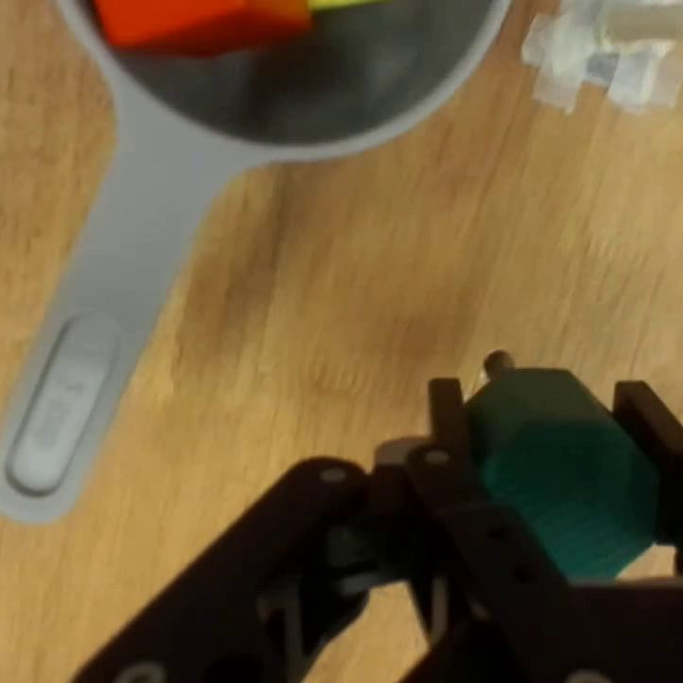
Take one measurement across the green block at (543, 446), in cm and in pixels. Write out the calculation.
Actual size ≈ 5.0 cm
Edges: (484, 377), (637, 556)
Apparent size = √((637 − 484)² + (556 − 377)²) = 235 px
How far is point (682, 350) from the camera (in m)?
0.22
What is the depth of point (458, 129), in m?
0.19
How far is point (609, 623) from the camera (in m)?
0.09
